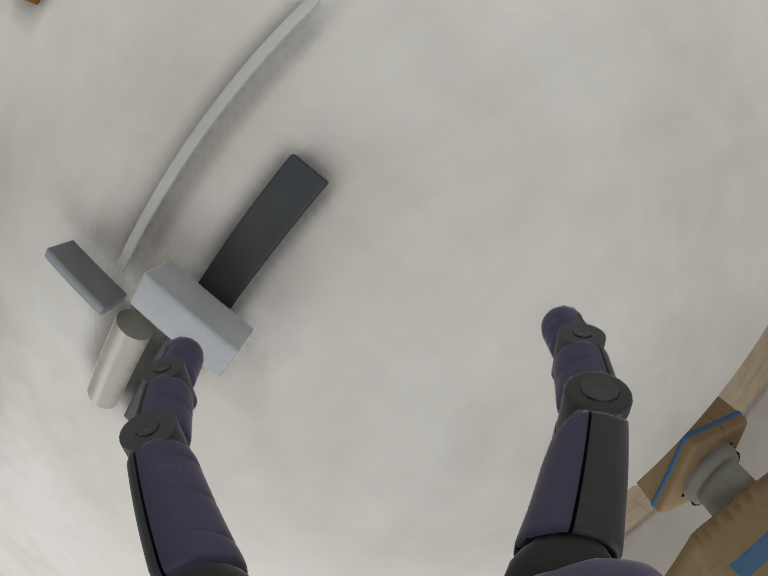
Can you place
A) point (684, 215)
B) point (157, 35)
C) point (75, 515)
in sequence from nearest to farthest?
point (157, 35), point (684, 215), point (75, 515)

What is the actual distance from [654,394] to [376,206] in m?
0.29

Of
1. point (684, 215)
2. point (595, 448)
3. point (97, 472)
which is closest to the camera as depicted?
point (595, 448)

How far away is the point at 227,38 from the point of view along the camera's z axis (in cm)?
17.0

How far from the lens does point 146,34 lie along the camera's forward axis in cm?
16.2

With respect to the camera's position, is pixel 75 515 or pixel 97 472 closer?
pixel 97 472

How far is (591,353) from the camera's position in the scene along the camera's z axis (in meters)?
0.10

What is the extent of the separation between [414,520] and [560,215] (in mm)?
275

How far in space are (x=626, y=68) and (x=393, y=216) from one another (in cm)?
19.3

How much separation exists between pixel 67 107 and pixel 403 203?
0.819 feet

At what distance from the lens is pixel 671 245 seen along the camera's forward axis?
0.22 m

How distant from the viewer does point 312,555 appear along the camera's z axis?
29.8 centimetres

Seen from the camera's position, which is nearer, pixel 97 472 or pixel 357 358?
pixel 357 358

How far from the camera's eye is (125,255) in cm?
19.0

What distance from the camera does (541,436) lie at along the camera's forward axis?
261 mm

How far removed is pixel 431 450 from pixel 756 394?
2.55 metres

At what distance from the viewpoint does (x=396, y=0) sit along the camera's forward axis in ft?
0.55

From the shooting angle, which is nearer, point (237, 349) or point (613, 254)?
point (237, 349)

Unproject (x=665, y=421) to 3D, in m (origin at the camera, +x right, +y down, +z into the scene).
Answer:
(0.274, 0.130, 0.270)

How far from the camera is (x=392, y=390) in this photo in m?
0.24

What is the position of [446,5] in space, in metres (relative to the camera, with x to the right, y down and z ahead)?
(0.036, -0.165, 0.170)

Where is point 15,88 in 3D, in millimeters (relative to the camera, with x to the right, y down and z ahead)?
(-295, -160, 157)

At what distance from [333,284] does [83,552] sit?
0.60 metres
